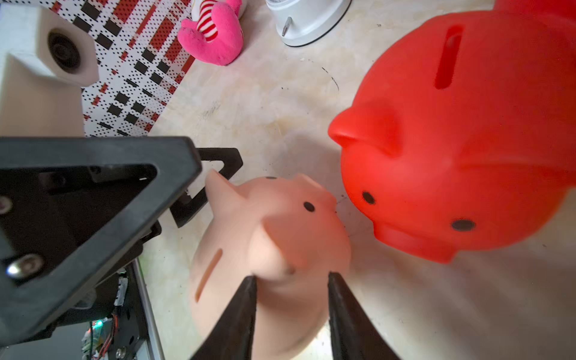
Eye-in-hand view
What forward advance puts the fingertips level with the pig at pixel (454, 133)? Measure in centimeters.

About 1.3 centimeters

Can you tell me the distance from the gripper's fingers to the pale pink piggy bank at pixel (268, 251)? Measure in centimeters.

About 2.2 centimeters

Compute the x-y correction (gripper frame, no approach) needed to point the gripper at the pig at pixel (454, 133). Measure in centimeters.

Right 6.2 centimeters and up 6.8 centimeters

